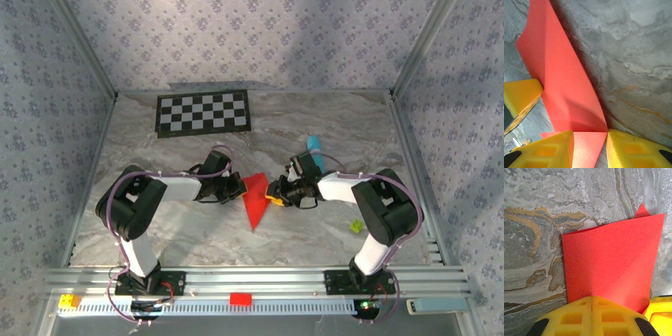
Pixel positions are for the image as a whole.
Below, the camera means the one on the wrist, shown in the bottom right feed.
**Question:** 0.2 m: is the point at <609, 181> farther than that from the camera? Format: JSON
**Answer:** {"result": false}

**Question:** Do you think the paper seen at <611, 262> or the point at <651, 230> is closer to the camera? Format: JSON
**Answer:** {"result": "paper seen at <611, 262>"}

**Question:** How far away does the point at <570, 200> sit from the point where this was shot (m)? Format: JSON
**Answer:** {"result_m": 0.063}

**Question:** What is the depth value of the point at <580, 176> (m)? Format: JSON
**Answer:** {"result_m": 0.063}

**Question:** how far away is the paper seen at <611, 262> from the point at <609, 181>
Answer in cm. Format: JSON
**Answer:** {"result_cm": 5.0}

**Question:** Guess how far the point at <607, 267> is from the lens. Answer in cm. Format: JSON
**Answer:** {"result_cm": 9.2}

